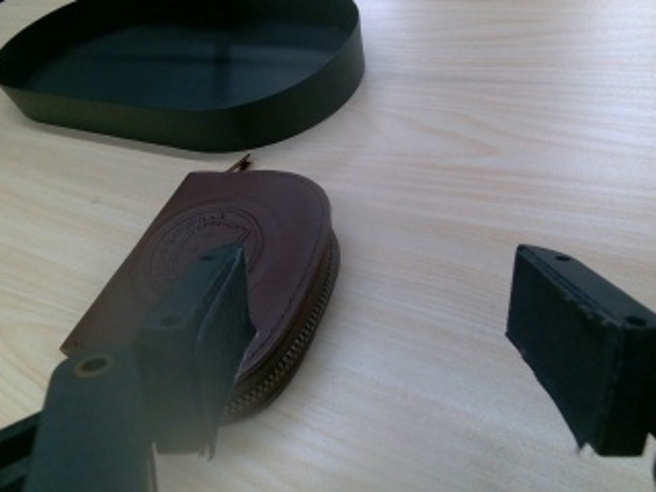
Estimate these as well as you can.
Check if the surface at (300, 382) is closer to camera than the surface at (111, 42). Answer in JSON.
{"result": true}
The surface at (324, 126) or the surface at (162, 242), farther from camera? Answer in JSON.
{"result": "surface at (324, 126)"}
At what distance from the camera does the surface at (222, 29) appear? Use millimetres. Answer in JSON.
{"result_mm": 365}
Is the camera more than 90 mm away from the surface at (593, 171)? Answer in JSON.
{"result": true}
What is the depth value of the surface at (130, 31)? Use millimetres. Answer in JSON.
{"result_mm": 401}
Give the 3D distance separating the surface at (300, 382) and the surface at (222, 29). Use millimetres. Answer in JSON.
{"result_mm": 312}
